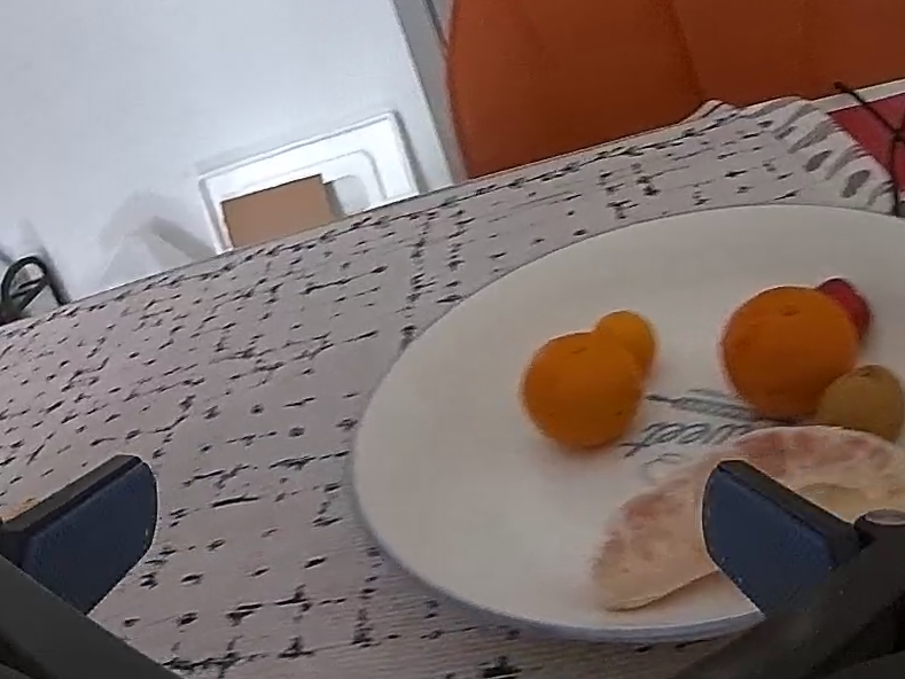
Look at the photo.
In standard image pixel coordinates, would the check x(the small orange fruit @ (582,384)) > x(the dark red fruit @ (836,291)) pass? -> No
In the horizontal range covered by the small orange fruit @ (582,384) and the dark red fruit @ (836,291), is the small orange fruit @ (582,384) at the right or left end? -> Left
